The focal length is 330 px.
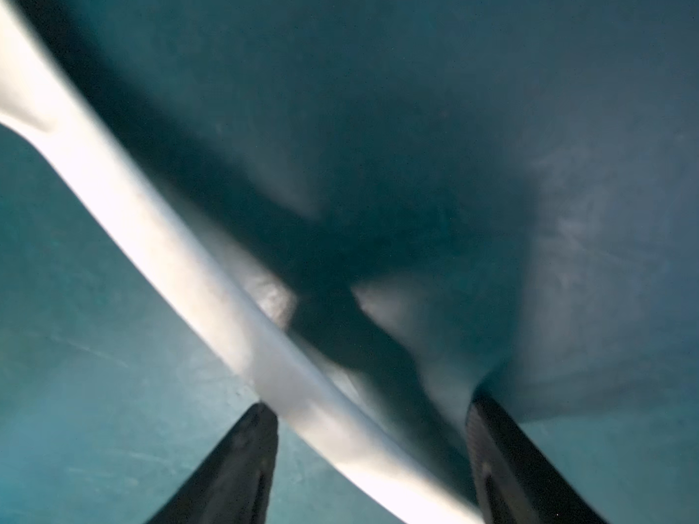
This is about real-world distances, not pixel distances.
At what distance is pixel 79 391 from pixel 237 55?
117 mm

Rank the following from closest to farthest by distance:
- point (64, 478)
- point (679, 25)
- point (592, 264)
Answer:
point (679, 25), point (592, 264), point (64, 478)

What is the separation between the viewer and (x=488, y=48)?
0.06m

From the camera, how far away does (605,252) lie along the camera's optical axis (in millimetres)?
74

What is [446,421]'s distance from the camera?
10.3cm

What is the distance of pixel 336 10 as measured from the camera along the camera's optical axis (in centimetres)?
6.2

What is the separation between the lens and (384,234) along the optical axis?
3.14 inches

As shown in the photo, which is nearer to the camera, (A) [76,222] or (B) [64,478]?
(A) [76,222]

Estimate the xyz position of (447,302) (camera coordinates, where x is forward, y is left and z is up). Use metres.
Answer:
(0.086, -0.026, -0.010)

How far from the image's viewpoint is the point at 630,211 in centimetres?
7.0

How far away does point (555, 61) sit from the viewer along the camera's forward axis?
0.06 metres

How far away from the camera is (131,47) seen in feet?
0.23

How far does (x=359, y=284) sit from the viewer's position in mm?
87

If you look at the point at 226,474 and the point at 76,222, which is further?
the point at 76,222

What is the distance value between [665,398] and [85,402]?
180mm

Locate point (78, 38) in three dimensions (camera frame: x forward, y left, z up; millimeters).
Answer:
(70, 58, 45)

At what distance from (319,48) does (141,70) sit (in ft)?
0.13

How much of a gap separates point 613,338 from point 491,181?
2.06 inches

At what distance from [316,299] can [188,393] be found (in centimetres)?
5.7

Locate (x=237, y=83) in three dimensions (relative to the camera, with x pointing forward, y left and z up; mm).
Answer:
(70, 24, 36)

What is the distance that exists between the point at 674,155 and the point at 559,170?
22 millimetres

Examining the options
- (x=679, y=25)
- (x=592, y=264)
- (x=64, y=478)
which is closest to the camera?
(x=679, y=25)
